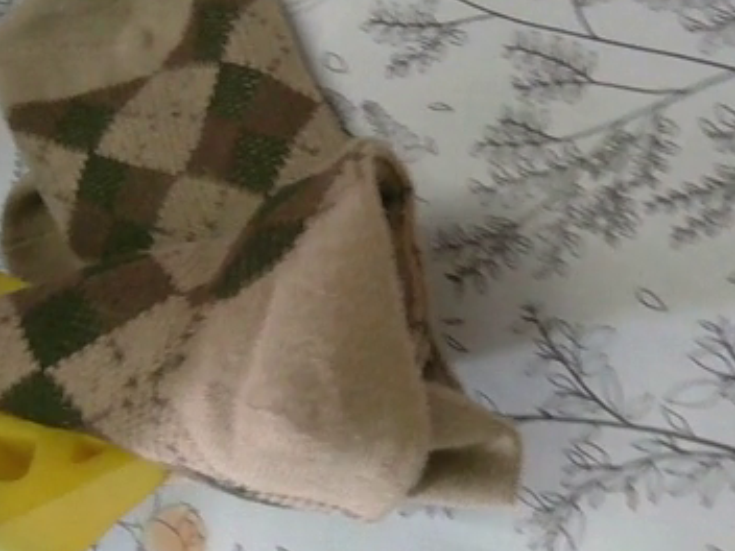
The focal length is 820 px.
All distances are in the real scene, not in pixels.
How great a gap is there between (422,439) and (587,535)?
0.143 ft

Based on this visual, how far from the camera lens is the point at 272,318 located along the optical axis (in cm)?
11.5

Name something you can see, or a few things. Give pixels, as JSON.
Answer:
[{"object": "sock", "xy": [224, 234]}]

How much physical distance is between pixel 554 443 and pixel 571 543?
0.018 m

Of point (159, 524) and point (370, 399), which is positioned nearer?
point (370, 399)

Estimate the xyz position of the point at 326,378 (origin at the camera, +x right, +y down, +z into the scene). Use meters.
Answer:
(-0.006, 0.014, 0.112)

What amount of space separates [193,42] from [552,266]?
3.76 inches

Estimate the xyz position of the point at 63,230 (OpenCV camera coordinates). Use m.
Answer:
(-0.073, -0.011, 0.196)

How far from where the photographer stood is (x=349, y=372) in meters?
0.113

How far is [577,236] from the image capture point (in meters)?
0.153

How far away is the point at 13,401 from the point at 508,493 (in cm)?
9.0

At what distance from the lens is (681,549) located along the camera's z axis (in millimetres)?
135

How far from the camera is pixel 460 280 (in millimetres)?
162

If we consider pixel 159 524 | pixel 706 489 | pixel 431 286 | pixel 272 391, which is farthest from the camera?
pixel 159 524

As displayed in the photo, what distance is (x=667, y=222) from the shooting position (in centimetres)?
14.6

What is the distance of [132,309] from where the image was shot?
0.133 metres

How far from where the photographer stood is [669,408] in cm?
14.0

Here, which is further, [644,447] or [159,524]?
[159,524]
